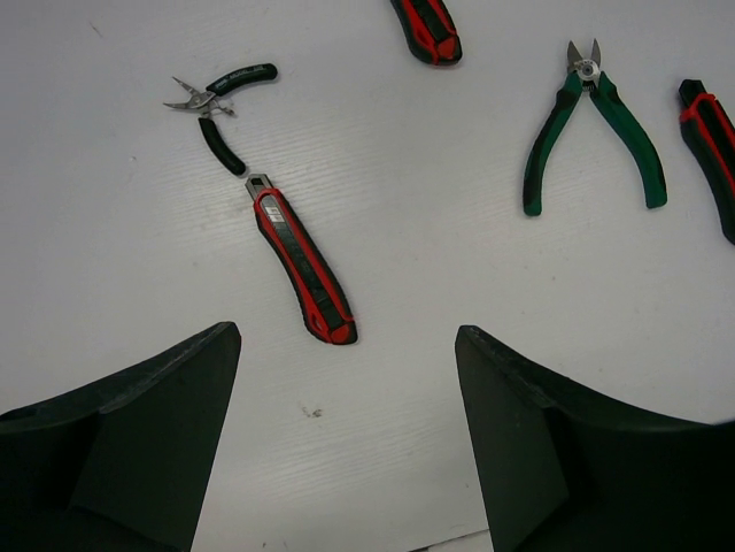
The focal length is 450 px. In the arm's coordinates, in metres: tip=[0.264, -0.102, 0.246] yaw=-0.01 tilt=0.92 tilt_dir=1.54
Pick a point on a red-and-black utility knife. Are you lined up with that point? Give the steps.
Red-and-black utility knife: at (325, 309)
Going straight down, the gripper lands at: (351, 312)
Offset right in the picture ≈ -0.020 m
Offset up in the picture ≈ 0.002 m
Picture right, in the arm's axes = (cos(yaw), sin(yaw)) = (cos(-0.01), sin(-0.01)) = (1.000, -0.010)
Picture up, in the arm's axes = (-sin(yaw), cos(yaw)) = (0.010, 1.000)
Move = offset right × picture right + offset up × picture up = -0.020 × (1.000, -0.010) + 0.002 × (0.010, 1.000) = (-0.020, 0.002) m
New position = tip + move = (0.264, -0.102) + (-0.020, 0.002) = (0.244, -0.100) m
Length of the move = √((-0.020)² + 0.002²) = 0.02010 m
Lined up (within 0.02 m)? 0.02010 ≥ 0.02, so no
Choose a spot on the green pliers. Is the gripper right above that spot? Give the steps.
Green pliers: at (586, 75)
Going straight down, the gripper lands at: (351, 312)
Offset right in the picture ≈ 0.193 m
Offset up in the picture ≈ 0.196 m
Picture right, in the arm's axes = (cos(yaw), sin(yaw)) = (cos(-0.01), sin(-0.01)) = (1.000, -0.010)
Picture up, in the arm's axes = (-sin(yaw), cos(yaw)) = (0.010, 1.000)
Move = offset right × picture right + offset up × picture up = 0.193 × (1.000, -0.010) + 0.196 × (0.010, 1.000) = (0.195, 0.194) m
New position = tip + move = (0.264, -0.102) + (0.195, 0.194) = (0.459, 0.092) m
Length of the move = √(0.195² + 0.194²) = 0.275 m
Lined up (within 0.02 m)? 0.275 ≥ 0.02, so no
